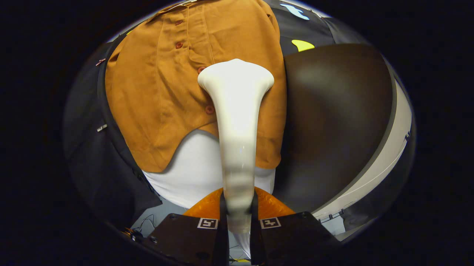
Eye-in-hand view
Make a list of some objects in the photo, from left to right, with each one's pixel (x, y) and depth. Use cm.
white shirt: [194, 171], 22.0 cm
yellow plastic piece: [269, 206], 9.2 cm

